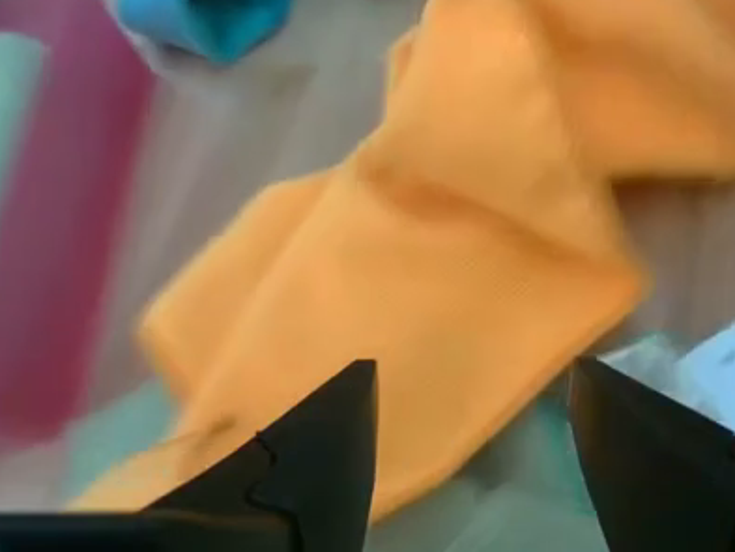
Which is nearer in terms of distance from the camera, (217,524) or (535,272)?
(217,524)

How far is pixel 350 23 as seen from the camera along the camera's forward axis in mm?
334

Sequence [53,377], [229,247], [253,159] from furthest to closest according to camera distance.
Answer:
[253,159] → [53,377] → [229,247]

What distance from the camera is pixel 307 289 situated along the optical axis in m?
0.20

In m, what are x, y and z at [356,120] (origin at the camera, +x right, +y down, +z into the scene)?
(-0.005, -0.076, 0.299)

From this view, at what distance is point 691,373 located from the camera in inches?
6.64

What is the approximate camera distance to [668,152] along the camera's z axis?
19.6 centimetres

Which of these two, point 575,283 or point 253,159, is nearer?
point 575,283

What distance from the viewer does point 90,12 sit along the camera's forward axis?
0.35 m

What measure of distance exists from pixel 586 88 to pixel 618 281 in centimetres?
6.9

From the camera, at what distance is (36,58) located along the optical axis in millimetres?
346

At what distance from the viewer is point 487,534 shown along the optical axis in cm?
19.0

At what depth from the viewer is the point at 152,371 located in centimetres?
28.1

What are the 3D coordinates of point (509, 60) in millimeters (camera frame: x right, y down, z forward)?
(43, -65, 181)

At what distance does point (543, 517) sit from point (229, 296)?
13.2 centimetres

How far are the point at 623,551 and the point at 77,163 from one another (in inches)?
12.21

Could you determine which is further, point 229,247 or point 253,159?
point 253,159

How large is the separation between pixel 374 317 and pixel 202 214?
6.05 inches

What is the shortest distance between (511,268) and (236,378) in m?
0.10

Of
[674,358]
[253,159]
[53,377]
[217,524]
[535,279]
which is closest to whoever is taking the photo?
[217,524]

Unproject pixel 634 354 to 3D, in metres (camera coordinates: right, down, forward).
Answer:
(0.077, 0.023, 0.168)

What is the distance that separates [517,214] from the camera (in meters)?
0.19

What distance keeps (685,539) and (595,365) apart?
3.6cm
